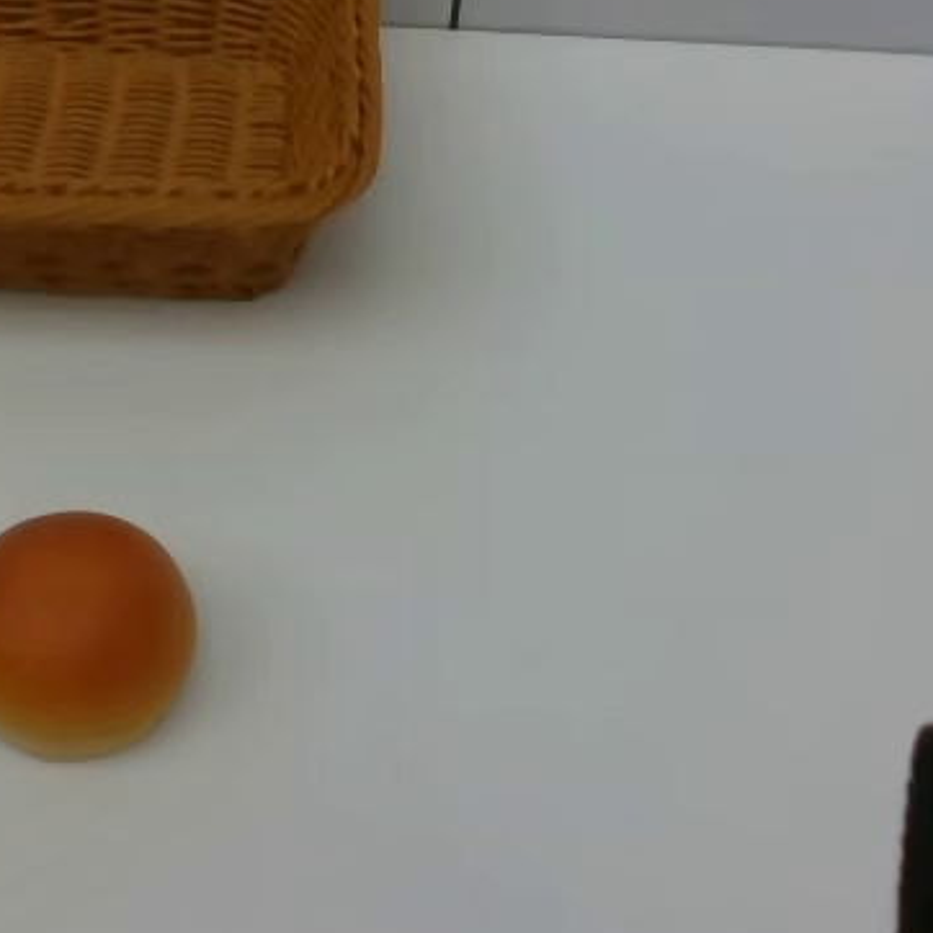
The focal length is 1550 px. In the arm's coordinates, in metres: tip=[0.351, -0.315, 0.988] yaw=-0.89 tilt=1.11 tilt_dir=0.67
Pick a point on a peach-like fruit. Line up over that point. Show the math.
Peach-like fruit: pixel (70, 635)
Spot straight below the gripper: below the picture
Offset right in the picture ≈ -0.057 m
Offset up in the picture ≈ 0.159 m
Picture right, in the arm's axes = (cos(yaw), sin(yaw)) = (cos(-0.89), sin(-0.89)) = (0.629, -0.777)
Picture up, in the arm's axes = (-sin(yaw), cos(yaw)) = (0.777, 0.629)
Move = offset right × picture right + offset up × picture up = -0.057 × (0.629, -0.777) + 0.159 × (0.777, 0.629) = (0.088, 0.144) m
Goal = tip + move = (0.351, -0.315) + (0.088, 0.144) = (0.439, -0.171) m
Length of the move = √(0.088² + 0.144²) = 0.169 m
Lined up before the move (within 0.02 m)? 0.169 ≥ 0.02, so no
